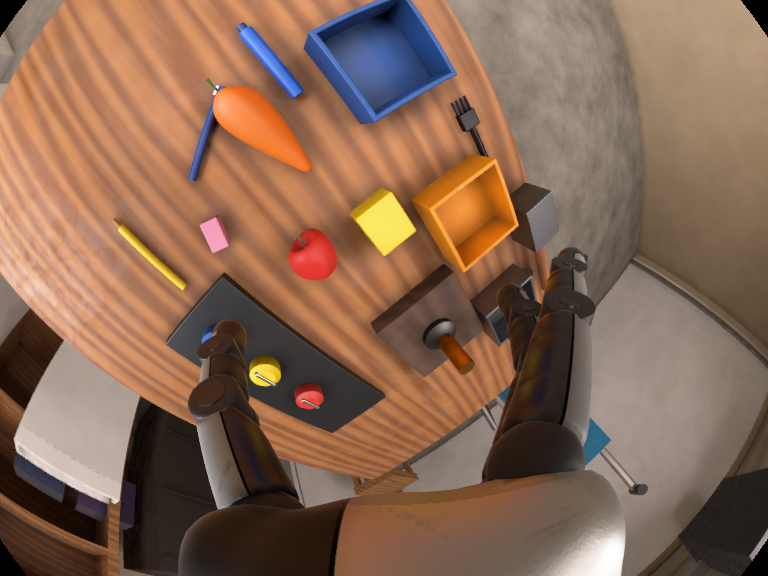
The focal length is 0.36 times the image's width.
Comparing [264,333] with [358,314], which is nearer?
[264,333]

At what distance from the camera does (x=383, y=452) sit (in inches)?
25.56

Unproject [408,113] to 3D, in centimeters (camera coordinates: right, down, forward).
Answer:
(2.8, -20.1, 27.4)

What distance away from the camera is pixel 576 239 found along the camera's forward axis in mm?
1879

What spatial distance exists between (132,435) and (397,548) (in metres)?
2.487

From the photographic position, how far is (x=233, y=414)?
0.236 feet

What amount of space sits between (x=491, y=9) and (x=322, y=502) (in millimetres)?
3159

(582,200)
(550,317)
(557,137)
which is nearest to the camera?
(550,317)

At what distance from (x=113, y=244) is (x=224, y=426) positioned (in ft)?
1.048

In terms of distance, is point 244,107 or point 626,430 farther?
point 626,430

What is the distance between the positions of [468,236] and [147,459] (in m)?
1.671

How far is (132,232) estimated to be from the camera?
0.217 meters

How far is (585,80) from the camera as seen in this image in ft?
3.812

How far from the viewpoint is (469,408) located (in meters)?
0.692

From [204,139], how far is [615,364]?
3.469 metres

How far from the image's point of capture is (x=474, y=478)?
91.57 inches

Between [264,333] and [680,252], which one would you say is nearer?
[264,333]

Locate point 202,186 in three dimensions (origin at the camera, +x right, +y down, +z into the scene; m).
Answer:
(-0.191, -0.107, 0.233)

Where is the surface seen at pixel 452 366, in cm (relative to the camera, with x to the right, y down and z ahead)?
(14.2, 16.3, 54.5)

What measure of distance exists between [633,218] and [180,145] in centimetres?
377.2

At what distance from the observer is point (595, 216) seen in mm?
1855

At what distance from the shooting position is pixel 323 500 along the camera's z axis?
5.046 ft

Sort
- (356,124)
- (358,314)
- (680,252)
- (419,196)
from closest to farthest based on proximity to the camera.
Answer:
(356,124) → (419,196) → (358,314) → (680,252)
